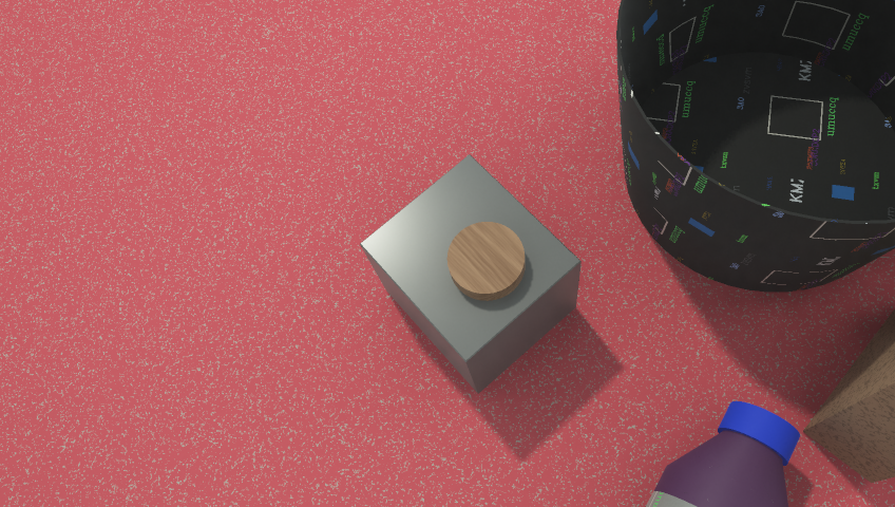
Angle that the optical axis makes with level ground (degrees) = 67
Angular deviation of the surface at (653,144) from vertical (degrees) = 5
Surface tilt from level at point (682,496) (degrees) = 42
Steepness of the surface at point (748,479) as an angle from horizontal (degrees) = 29
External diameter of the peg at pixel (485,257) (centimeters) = 3.3
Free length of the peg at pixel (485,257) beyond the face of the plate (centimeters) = 0.9
